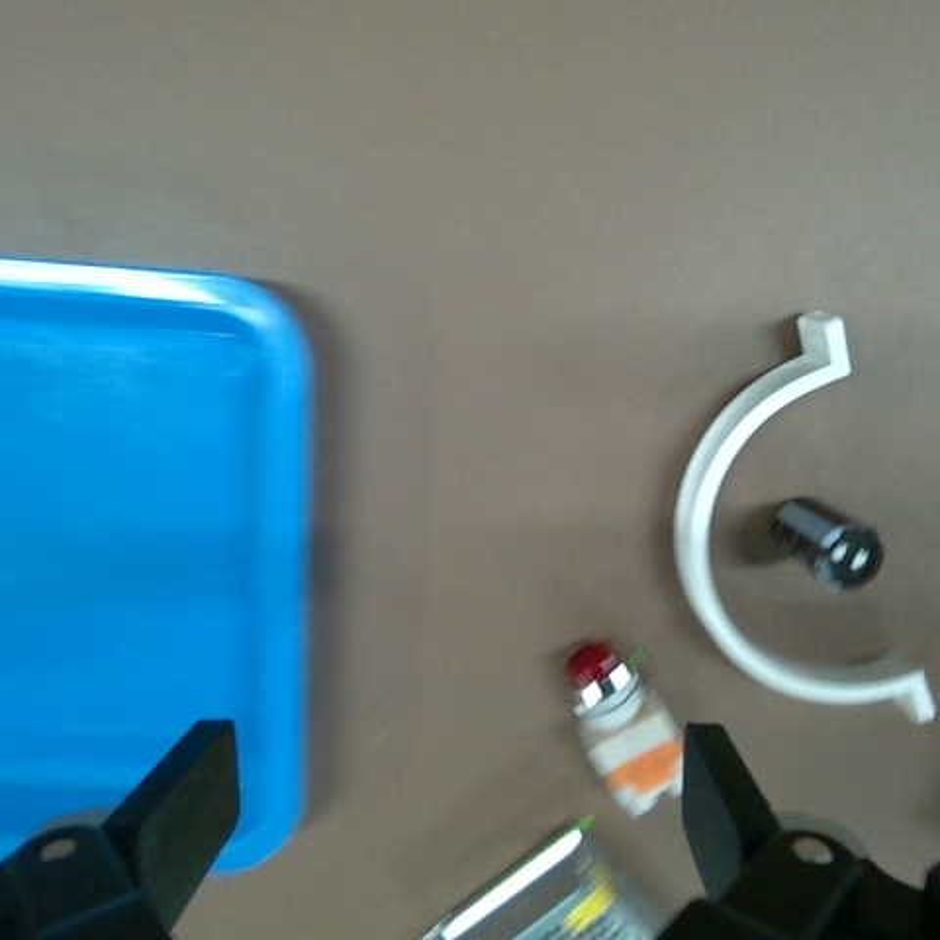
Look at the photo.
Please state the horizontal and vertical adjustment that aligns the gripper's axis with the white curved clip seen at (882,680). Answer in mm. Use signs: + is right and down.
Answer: [186, 50]
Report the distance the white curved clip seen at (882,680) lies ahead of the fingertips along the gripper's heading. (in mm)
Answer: 188
